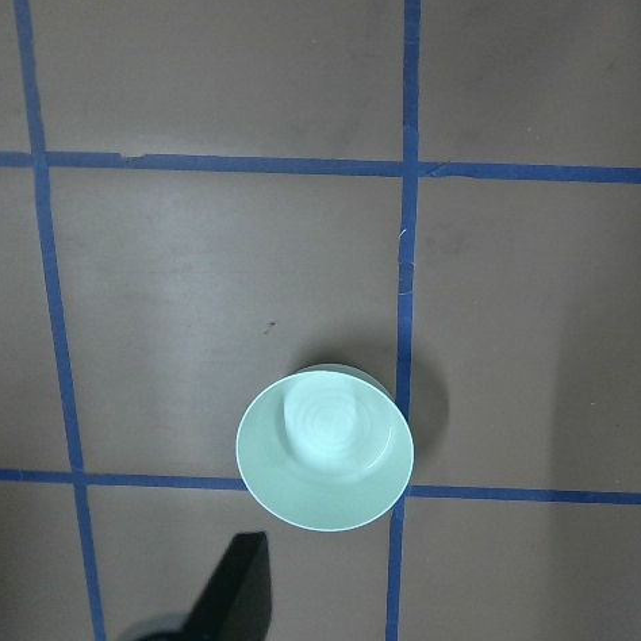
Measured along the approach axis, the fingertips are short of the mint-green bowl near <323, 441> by 31 cm.
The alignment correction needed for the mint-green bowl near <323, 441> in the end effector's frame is 8 cm to the left and 7 cm down.
